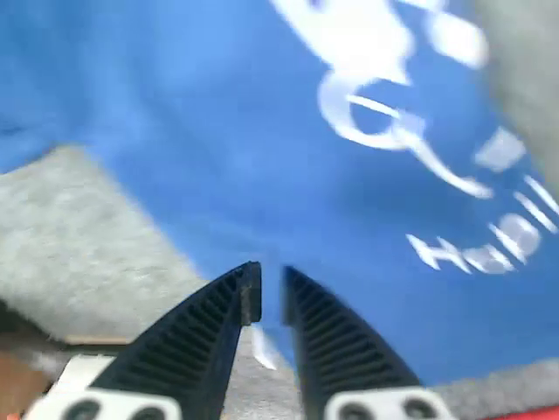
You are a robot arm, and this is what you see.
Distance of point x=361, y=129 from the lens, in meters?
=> 0.149
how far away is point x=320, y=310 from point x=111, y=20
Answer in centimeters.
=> 11.9
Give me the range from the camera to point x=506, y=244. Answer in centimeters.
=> 17.2
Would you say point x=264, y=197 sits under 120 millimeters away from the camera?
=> Nope
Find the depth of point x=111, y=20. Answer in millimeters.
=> 136
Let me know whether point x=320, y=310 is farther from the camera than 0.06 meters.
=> Yep
